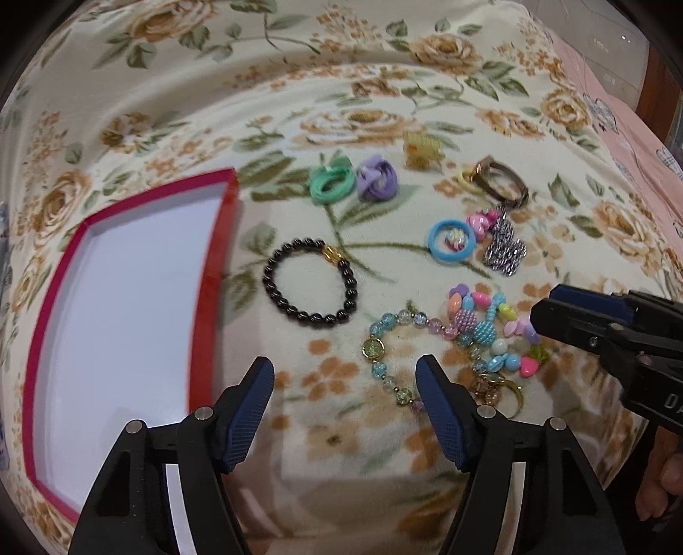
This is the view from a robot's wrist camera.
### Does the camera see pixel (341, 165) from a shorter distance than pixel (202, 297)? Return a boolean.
False

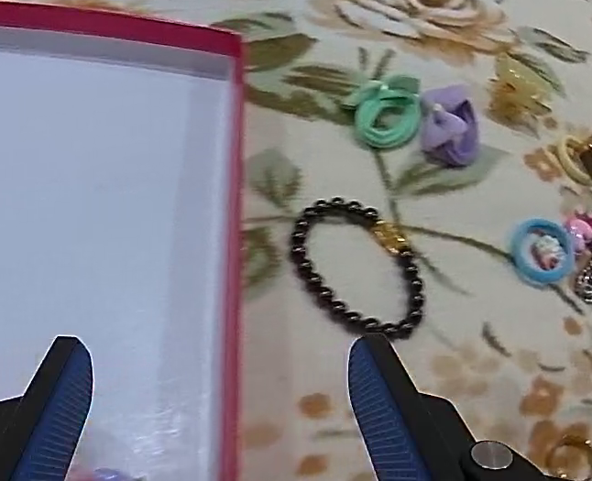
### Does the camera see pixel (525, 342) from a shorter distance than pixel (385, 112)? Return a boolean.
True

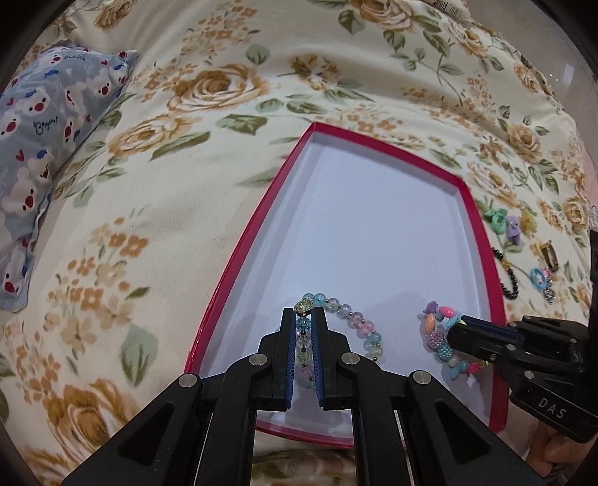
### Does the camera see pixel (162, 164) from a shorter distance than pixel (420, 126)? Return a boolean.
True

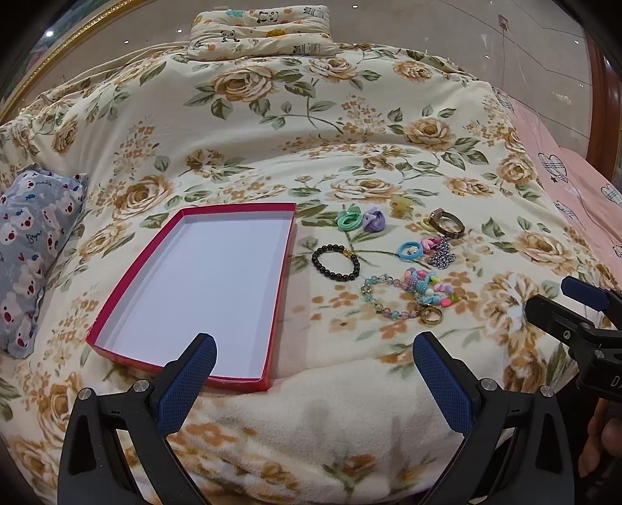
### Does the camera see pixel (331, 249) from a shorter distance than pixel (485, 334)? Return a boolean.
False

